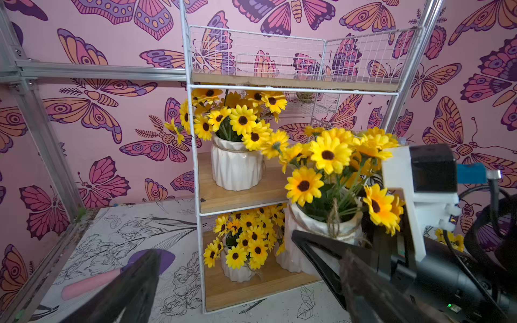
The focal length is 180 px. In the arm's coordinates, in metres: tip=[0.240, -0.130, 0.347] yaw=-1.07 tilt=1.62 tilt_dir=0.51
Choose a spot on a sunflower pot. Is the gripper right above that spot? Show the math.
Sunflower pot: at (236, 163)
Going straight down, the gripper lands: below the image
Gap right in the image ≈ -0.020 m
Gap up in the image ≈ 0.185 m
Image right, in the arm's axes = (cos(yaw), sin(yaw)) = (cos(-1.07), sin(-1.07)) = (0.480, -0.877)
Image up, in the arm's axes = (-sin(yaw), cos(yaw)) = (0.877, 0.480)
Move = gap right × image right + gap up × image up = -0.020 × (0.480, -0.877) + 0.185 × (0.877, 0.480) = (0.153, 0.106) m
Goal = tip + move = (0.240, -0.130) + (0.153, 0.106) = (0.393, -0.024) m
Length of the move = √(0.153² + 0.106²) = 0.186 m
Lined up (within 0.02 m)? 0.186 ≥ 0.02, so no
